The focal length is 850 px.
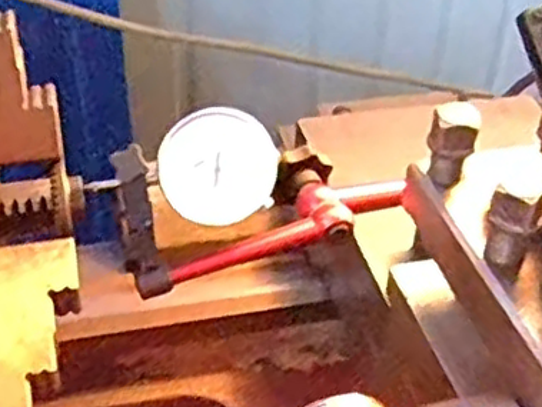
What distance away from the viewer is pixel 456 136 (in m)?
0.354

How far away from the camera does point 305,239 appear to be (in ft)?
1.406

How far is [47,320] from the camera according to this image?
0.353 m

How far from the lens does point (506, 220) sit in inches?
12.38

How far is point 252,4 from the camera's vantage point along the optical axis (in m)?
1.272

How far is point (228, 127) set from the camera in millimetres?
402

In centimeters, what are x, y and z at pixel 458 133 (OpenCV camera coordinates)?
(7.7, -2.9, 35.3)

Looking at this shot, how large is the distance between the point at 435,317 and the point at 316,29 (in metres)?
0.967

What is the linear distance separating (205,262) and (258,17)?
0.924 m

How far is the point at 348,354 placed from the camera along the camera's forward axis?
646mm

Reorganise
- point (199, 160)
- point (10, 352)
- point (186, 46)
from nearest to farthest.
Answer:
point (10, 352)
point (199, 160)
point (186, 46)

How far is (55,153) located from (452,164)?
0.564 ft

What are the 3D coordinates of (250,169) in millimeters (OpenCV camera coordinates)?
(-10, -16, 406)

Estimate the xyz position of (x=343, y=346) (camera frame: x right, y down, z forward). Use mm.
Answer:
(55, 108, 643)

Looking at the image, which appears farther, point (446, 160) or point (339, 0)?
point (339, 0)

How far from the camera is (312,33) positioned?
51.52 inches

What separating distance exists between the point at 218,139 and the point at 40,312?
11.5 centimetres

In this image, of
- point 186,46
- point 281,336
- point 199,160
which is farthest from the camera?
point 186,46

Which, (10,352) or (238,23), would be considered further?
(238,23)

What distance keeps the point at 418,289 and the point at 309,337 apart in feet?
0.851

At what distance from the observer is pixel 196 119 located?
40.0 centimetres

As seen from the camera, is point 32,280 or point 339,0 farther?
point 339,0

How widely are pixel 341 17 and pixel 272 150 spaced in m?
0.923
